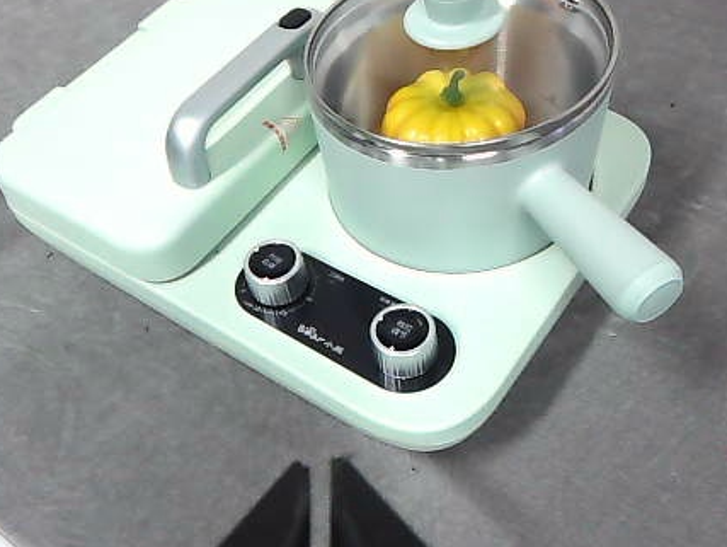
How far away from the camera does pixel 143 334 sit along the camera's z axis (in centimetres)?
48.3

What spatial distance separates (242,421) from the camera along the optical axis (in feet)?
1.436

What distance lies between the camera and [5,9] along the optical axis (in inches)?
29.50

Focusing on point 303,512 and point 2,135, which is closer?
point 303,512

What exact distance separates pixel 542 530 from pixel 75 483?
0.834 feet

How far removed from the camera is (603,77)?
0.370 meters

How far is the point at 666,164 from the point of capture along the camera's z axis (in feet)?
1.745

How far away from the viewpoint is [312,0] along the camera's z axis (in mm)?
533

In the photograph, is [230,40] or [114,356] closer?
[114,356]

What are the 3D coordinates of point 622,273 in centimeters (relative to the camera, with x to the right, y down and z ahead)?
(11.0, 0.0, 33.5)

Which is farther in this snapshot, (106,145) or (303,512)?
(106,145)

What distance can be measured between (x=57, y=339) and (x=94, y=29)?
0.354 metres

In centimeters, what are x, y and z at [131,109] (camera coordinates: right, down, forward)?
(-14.6, -10.3, 48.1)

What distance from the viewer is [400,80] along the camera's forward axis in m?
0.452

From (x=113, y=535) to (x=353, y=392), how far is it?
154 millimetres

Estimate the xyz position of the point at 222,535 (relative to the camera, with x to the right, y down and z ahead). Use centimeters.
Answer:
(-7.4, 13.8, 39.5)

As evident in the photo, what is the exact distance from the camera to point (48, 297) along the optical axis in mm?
510

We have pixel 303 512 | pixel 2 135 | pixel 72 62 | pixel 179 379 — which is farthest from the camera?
pixel 72 62

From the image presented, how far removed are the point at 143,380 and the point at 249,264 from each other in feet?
0.366

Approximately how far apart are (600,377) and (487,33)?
0.645 ft

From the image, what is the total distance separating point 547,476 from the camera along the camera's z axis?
403mm

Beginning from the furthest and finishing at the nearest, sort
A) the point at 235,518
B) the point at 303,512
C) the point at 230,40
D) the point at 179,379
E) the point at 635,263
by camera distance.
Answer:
the point at 230,40 > the point at 179,379 > the point at 235,518 > the point at 635,263 > the point at 303,512

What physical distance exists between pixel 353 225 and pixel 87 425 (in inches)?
7.75
